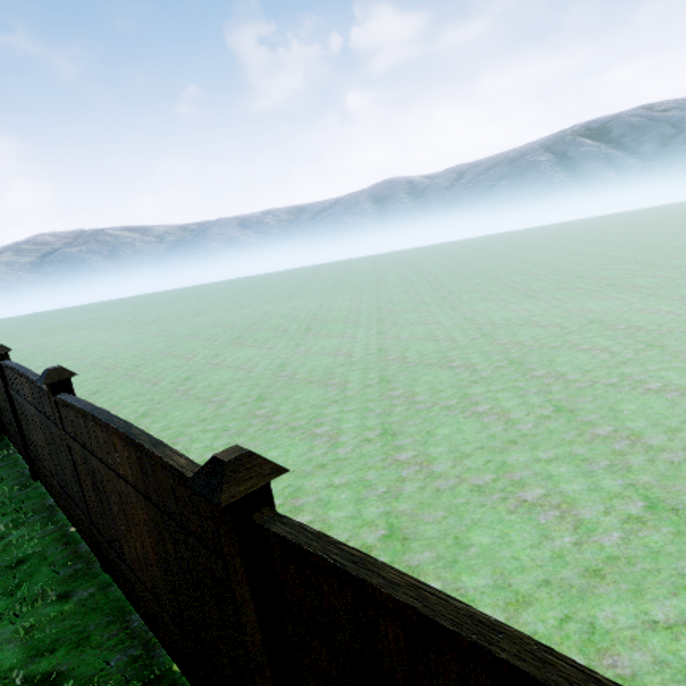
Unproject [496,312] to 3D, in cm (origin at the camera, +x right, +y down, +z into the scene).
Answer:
(453, -90, 1511)

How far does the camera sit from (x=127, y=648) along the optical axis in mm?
4282

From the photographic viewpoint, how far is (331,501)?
6.03 metres

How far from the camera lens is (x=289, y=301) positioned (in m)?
26.5

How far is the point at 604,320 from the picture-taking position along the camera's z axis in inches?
476

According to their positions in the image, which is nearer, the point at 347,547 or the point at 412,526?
the point at 347,547

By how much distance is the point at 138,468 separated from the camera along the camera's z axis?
327 cm

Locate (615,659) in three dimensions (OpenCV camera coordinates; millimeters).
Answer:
(1819, 2118, 3480)

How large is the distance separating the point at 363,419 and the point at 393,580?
684 centimetres

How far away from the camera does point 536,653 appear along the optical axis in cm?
121

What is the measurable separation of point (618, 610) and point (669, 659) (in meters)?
0.46

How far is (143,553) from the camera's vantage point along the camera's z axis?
3.83 meters

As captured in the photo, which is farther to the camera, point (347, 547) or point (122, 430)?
point (122, 430)

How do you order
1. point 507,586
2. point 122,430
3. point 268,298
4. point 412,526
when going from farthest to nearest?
point 268,298 > point 412,526 > point 507,586 > point 122,430

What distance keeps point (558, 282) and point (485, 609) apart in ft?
55.3

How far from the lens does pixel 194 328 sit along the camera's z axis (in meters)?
22.0

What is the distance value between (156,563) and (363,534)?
232 centimetres

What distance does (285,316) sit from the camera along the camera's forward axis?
21137 millimetres

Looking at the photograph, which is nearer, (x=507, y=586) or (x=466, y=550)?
(x=507, y=586)

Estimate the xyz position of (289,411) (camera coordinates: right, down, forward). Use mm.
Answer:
(-1005, 1248, 9345)

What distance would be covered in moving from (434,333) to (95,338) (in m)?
18.6

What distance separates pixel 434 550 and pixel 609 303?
1173cm

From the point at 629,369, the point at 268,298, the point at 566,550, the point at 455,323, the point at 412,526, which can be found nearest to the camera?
the point at 566,550
